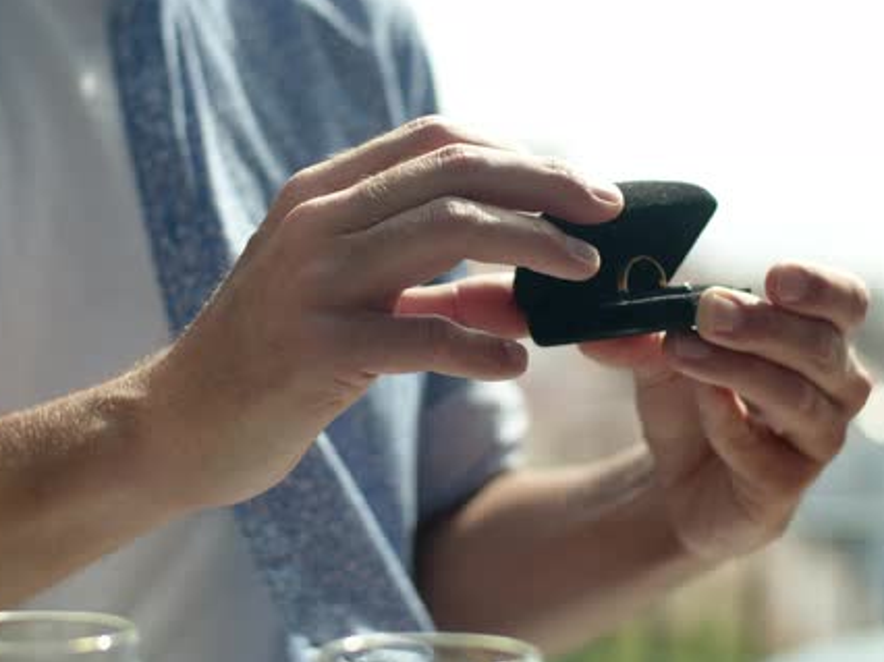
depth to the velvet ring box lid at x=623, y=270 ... 62.3 cm.
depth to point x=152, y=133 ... 74.1 cm.
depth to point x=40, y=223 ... 74.2 cm.
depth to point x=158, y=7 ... 74.7 cm.
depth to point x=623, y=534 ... 77.0 cm.
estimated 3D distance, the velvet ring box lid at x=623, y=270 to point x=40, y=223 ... 22.5 cm.
